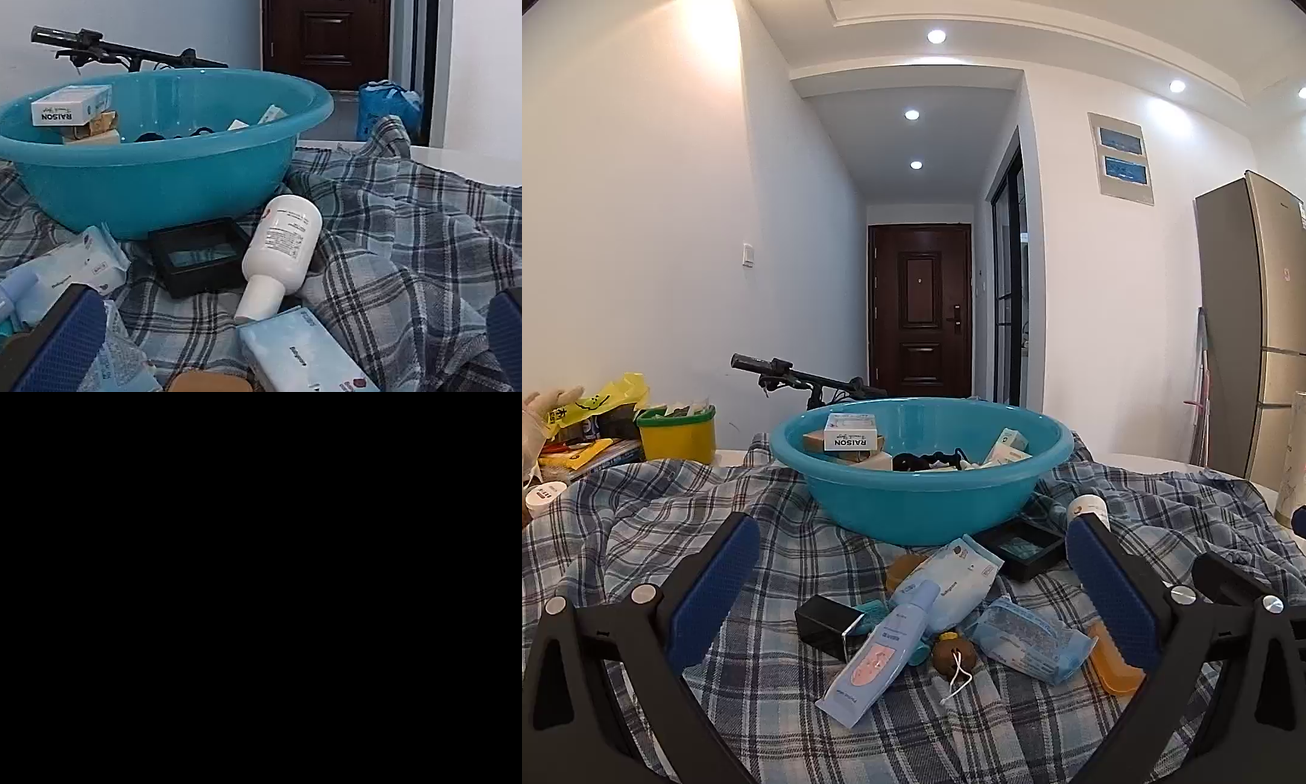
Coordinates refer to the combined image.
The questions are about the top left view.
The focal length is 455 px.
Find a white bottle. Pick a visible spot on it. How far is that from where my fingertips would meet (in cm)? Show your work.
Where the fingertips would meet: pixel (297, 283), depth ≈ 12.9 cm
White bottle: pixel (285, 248), depth ≈ 26.5 cm
Ahead = object depth − fingertip depth = 26.5 − 12.9 = 13.6 cm
Right of the fingertips ≈ -0.6 cm
Down from the fingertips ≈ 1.7 cm
Distance = √(ahead² + right² + down²) = √(13.6² + (-0.6)² + 1.7²) = 13.7 cm
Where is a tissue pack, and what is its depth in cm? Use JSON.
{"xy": [308, 373], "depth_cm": 19.3}
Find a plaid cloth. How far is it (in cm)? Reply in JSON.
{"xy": [443, 256], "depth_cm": 30.8}
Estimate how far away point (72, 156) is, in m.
0.265
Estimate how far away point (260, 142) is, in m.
0.307
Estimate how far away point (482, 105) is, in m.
1.557
